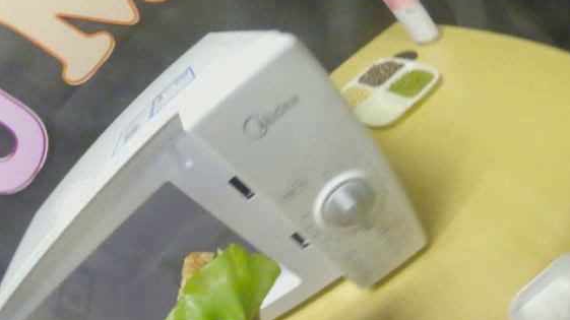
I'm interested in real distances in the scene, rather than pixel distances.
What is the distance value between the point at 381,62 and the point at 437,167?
30.5cm

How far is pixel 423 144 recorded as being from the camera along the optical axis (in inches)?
15.64

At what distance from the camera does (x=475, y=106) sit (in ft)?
1.274

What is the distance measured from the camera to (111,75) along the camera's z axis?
514mm

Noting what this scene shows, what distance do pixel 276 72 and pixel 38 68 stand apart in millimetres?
525

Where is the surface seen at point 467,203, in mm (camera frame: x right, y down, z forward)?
(193, 40, 302)

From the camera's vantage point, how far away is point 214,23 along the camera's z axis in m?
0.554

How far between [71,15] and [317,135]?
1.744ft

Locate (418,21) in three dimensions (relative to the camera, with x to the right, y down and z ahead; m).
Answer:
(0.257, -0.296, 0.522)

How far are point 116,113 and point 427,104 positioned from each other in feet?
1.709

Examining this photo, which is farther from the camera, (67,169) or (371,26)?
(371,26)

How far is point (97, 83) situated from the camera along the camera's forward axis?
1.667 ft

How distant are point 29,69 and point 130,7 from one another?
0.221 meters

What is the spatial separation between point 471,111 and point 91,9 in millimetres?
616

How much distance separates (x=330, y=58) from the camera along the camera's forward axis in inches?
26.27

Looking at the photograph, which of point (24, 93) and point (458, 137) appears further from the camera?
point (24, 93)

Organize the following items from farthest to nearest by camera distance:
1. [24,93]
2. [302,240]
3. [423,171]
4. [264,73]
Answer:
[24,93] > [423,171] > [302,240] > [264,73]

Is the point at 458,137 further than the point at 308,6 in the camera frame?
No

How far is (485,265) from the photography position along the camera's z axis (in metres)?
0.244

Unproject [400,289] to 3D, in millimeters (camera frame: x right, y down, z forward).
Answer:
(116, 130, 275)

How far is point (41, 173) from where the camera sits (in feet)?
1.654

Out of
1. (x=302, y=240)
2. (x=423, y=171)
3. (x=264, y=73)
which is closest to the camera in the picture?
(x=264, y=73)

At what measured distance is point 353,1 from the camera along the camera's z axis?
24.64 inches
